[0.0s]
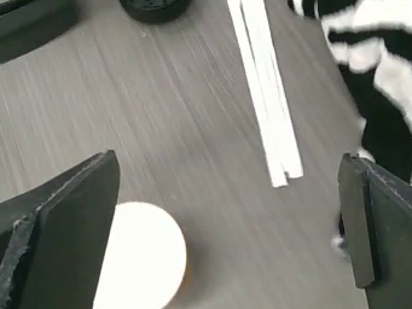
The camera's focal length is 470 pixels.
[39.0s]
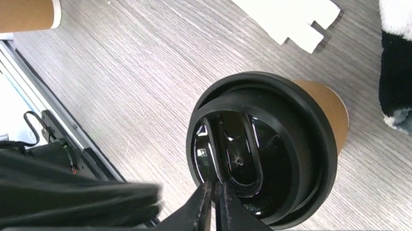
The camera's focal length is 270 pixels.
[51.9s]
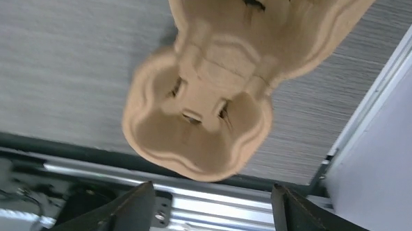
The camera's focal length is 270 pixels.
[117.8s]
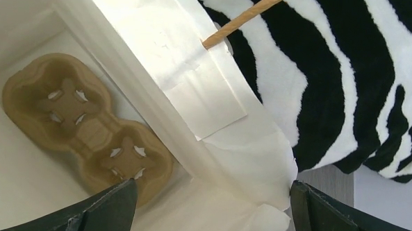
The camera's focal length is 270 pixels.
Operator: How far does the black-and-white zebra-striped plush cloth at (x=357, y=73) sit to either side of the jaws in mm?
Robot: 155 millimeters right
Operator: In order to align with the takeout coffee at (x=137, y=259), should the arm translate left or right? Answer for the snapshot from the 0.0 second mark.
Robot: left
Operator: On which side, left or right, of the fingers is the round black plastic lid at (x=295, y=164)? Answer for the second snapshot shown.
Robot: right
